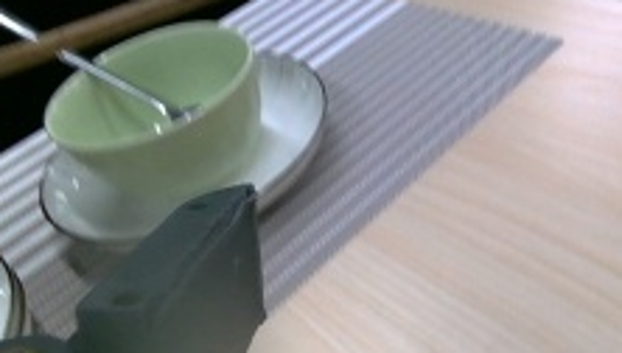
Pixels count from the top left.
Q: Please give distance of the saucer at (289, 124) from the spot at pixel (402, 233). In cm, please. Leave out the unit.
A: 12.6
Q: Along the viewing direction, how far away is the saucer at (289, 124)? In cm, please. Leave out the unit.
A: 41.0
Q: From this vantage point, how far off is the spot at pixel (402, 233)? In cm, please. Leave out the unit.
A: 32.1
